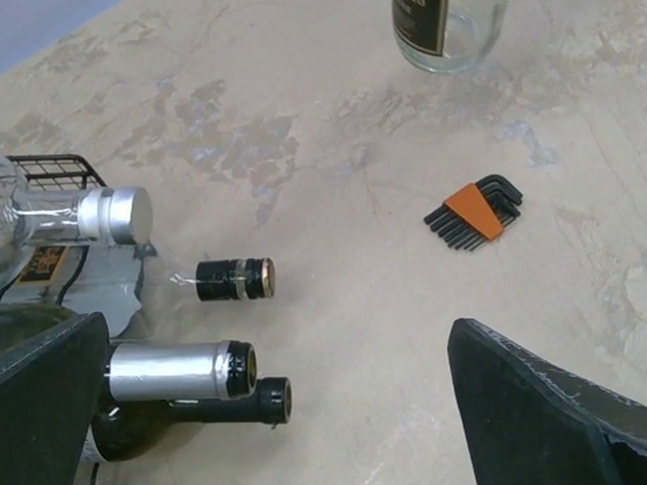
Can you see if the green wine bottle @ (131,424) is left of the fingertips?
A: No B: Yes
B: Yes
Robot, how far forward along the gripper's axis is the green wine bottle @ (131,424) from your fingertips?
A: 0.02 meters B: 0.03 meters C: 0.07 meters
C: 0.07 meters
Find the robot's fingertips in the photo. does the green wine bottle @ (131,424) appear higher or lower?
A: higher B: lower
B: lower
